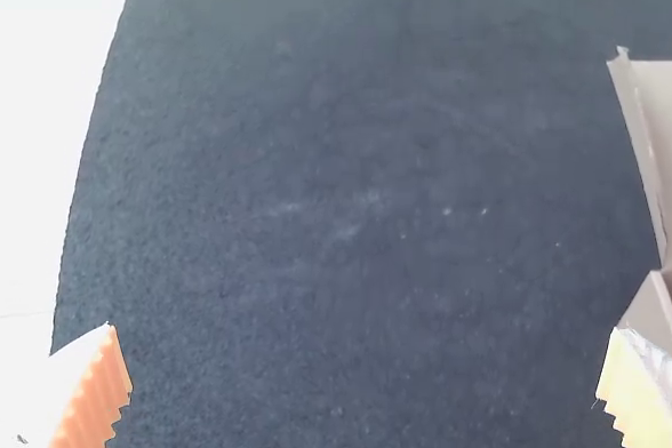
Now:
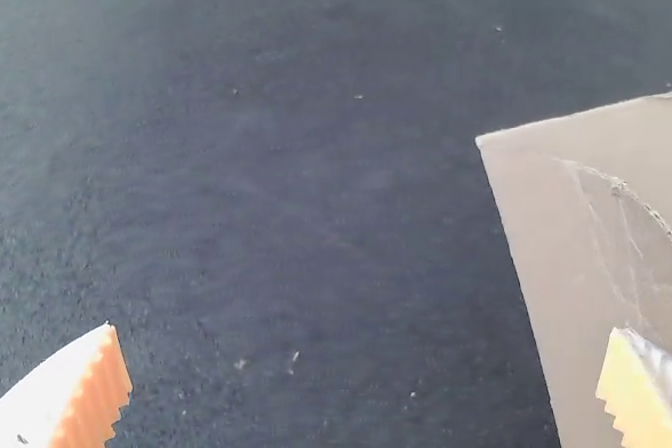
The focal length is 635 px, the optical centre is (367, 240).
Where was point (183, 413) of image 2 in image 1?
[402, 236]
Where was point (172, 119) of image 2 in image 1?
[402, 67]
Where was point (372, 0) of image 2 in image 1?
[539, 19]
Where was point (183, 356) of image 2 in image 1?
[406, 202]
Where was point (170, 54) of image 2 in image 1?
[399, 29]
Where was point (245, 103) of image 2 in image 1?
[454, 66]
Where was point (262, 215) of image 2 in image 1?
[466, 130]
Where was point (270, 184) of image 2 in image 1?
[471, 114]
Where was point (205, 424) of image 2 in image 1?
[417, 244]
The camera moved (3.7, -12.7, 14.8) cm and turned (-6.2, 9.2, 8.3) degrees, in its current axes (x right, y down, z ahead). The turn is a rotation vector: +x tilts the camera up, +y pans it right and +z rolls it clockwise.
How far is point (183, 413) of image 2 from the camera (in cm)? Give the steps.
Match in image 1: (402, 236)
Lens distortion: too large to triangulate
Estimated depth ~ 27.3 cm
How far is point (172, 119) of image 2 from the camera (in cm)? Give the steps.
Match in image 1: (402, 67)
Lens distortion: too large to triangulate
Estimated depth ~ 34.8 cm
